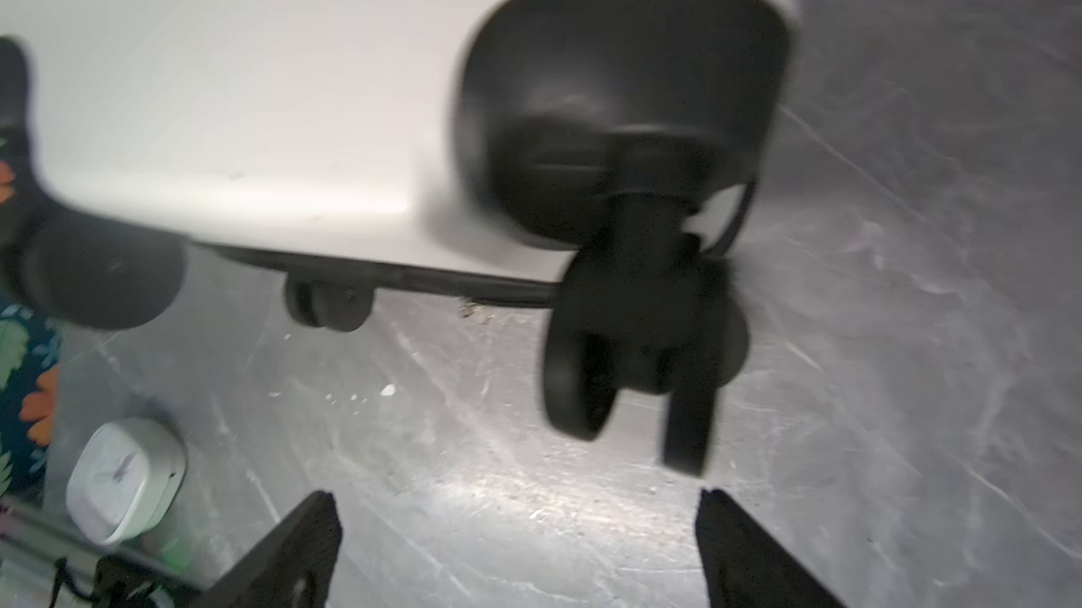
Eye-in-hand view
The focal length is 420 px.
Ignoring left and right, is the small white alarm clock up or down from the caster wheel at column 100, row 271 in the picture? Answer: Down
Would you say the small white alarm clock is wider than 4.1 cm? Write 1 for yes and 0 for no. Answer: 1
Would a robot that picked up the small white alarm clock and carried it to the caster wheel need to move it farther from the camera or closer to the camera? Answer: Closer
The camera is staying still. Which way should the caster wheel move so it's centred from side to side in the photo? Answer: Right
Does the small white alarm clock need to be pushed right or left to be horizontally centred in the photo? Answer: Right
